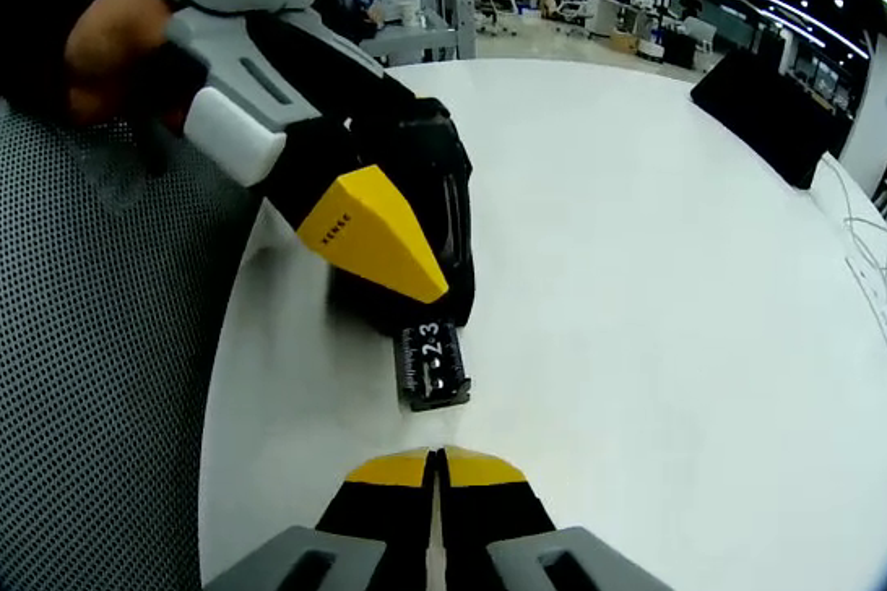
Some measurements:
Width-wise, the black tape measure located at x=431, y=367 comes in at 2.7 cm.
